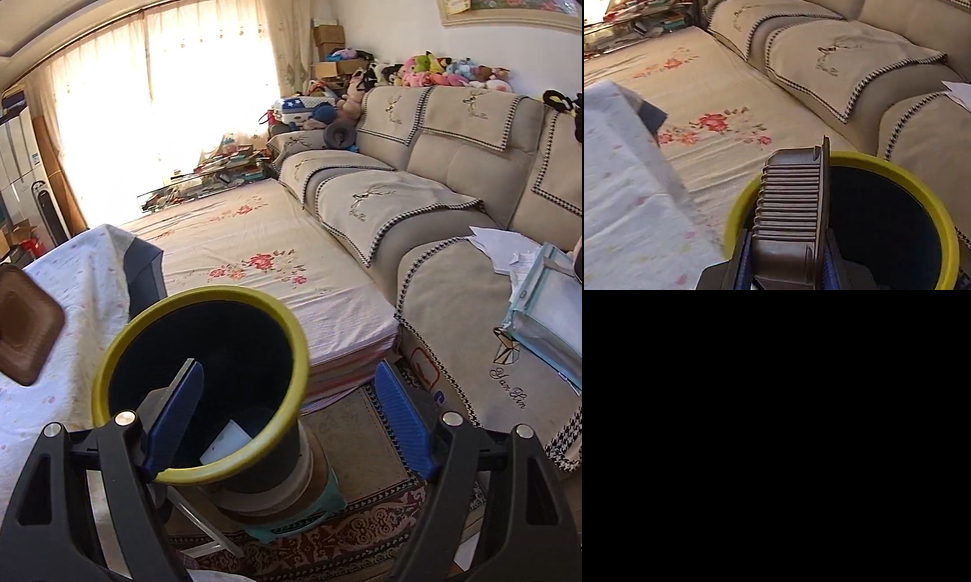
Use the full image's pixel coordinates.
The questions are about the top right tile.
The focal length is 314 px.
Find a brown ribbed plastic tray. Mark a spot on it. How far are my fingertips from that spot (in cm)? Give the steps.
Where the fingertips would meet: pixel (780, 247), depth ≈ 13.1 cm
Brown ribbed plastic tray: pixel (792, 224), depth ≈ 11.4 cm
Forward = object depth − fingertip depth = 11.4 − 13.1 = -1.7 cm
Right of the fingertips ≈ 0.4 cm
Down from the fingertips ≈ -1.3 cm
Distance = √(forward² + right² + down²) = √((-1.7)² + 0.4² + (-1.3)²) = 2.2 cm
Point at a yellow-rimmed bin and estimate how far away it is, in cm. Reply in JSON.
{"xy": [949, 236], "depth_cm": 28.5}
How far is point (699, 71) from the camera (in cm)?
160.0
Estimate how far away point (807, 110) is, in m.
1.31
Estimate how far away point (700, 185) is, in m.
0.99
